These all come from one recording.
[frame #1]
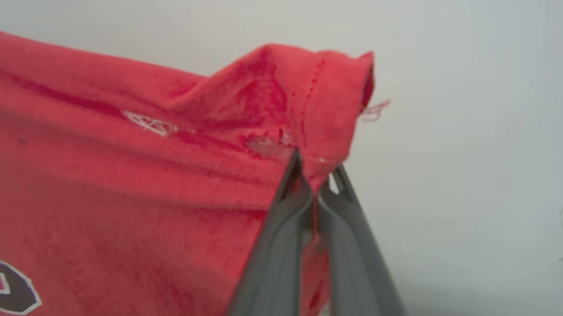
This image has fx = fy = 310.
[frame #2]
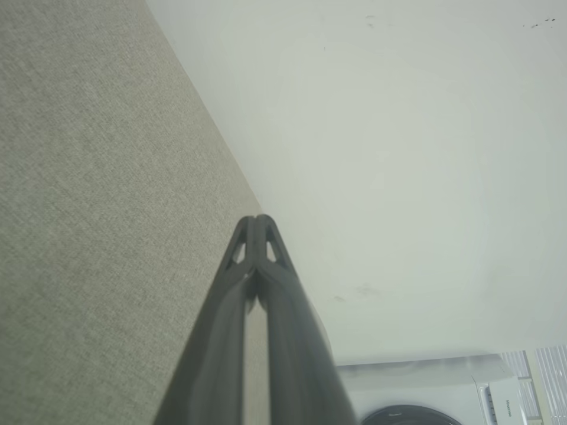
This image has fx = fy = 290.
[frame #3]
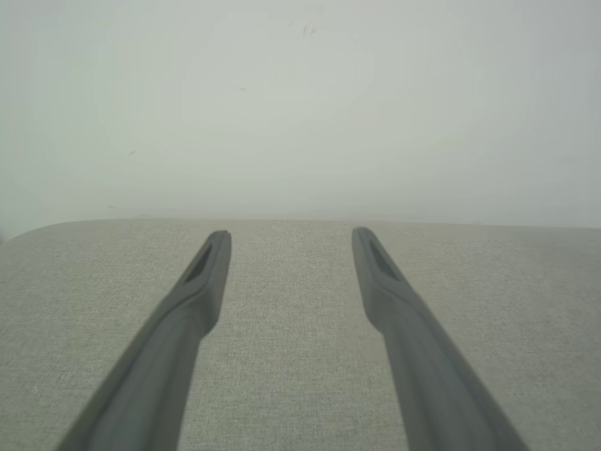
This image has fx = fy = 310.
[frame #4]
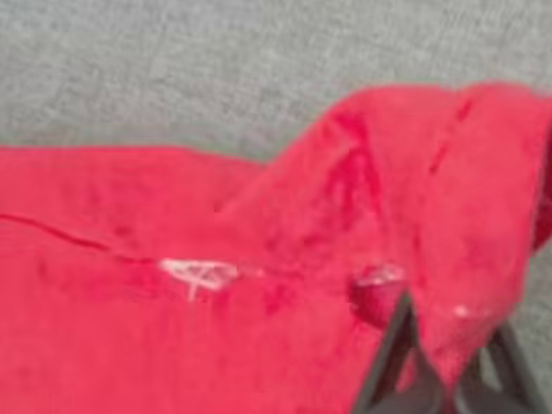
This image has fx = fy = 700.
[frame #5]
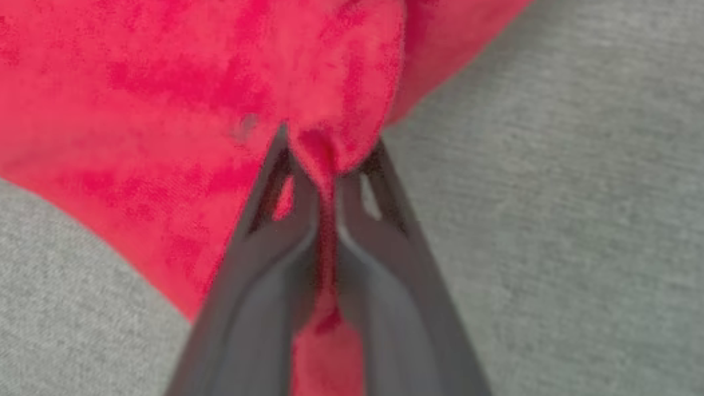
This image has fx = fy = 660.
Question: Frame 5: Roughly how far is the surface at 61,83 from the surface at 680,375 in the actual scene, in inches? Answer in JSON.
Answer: {"result_in": 6.0}

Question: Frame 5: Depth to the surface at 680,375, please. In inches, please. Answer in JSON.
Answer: {"result_in": 5.7}

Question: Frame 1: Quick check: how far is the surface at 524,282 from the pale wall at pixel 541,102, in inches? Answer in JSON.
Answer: {"result_in": 12.8}

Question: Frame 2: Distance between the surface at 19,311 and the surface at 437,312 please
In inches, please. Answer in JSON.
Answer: {"result_in": 42.7}

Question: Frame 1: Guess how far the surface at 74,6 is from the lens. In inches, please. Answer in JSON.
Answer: {"result_in": 14.9}

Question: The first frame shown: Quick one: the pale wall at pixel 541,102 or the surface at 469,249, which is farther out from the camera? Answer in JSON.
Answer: {"result": "surface at 469,249"}

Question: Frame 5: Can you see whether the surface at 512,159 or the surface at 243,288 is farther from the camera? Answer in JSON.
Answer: {"result": "surface at 512,159"}

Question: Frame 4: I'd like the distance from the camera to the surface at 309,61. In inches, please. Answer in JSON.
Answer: {"result_in": 6.7}

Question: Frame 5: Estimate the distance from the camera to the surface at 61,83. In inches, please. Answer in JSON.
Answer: {"result_in": 6.1}

